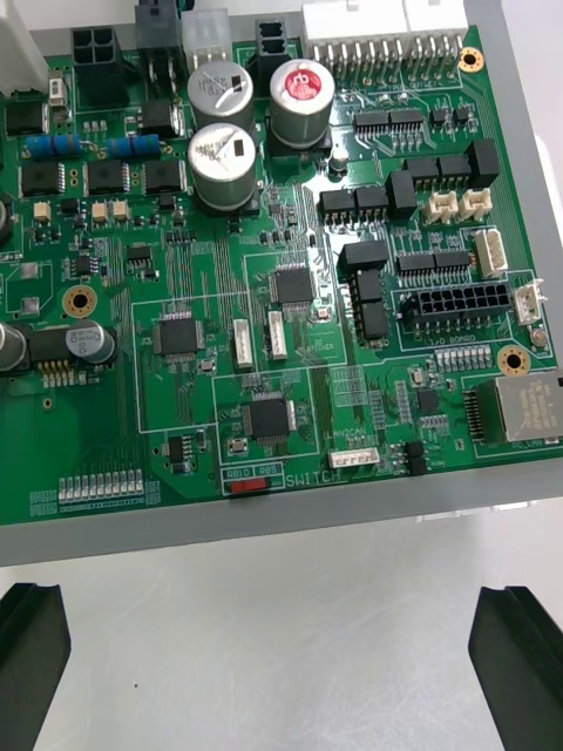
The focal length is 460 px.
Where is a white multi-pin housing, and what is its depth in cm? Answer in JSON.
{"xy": [492, 254], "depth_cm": 13.0}
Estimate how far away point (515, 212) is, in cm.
13.5
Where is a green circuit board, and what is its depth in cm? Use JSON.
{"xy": [141, 426], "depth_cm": 12.1}
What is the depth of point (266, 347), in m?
0.126
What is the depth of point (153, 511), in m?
0.118
